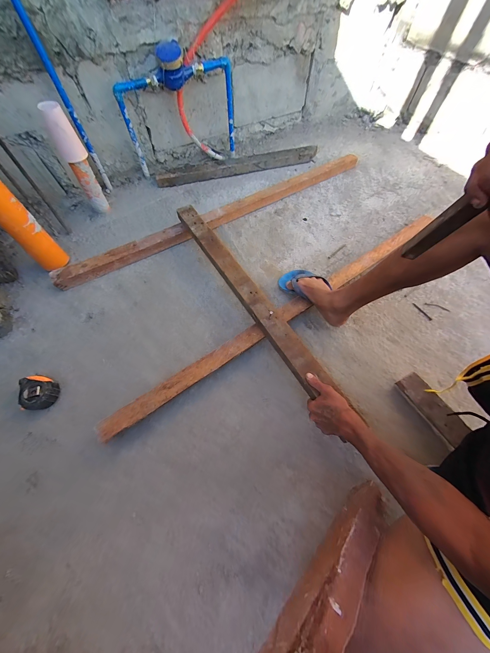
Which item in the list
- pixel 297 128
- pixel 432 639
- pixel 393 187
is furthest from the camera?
pixel 297 128

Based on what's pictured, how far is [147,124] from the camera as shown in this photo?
37.34 inches

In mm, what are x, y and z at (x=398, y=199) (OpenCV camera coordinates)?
(647, -536, 985)

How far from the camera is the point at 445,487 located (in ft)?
1.06

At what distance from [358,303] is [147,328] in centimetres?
60.8

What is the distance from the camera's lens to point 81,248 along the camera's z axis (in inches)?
34.57

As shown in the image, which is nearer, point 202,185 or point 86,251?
point 86,251

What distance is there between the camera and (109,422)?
0.55 m

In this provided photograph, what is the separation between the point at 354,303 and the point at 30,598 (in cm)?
91.8

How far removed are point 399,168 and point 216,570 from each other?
1571mm

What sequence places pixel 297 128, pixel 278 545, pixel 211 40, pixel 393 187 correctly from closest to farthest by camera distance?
pixel 278 545 < pixel 211 40 < pixel 393 187 < pixel 297 128

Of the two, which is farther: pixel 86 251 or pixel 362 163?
pixel 362 163

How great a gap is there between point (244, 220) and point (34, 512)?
105.9 cm

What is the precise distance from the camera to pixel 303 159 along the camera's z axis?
109.2cm

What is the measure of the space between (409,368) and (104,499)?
2.719 ft

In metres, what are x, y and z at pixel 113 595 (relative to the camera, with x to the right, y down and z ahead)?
(-0.260, 0.534, 0.463)

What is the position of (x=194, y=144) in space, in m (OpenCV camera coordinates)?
(-0.233, -0.835, 1.071)

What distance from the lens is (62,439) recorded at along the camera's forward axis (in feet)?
1.93

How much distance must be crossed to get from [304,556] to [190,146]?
4.837 ft

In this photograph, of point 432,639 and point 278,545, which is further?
point 278,545

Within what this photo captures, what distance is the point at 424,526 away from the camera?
11.99 inches

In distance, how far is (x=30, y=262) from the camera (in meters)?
0.85

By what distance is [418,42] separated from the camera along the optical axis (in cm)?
107.5
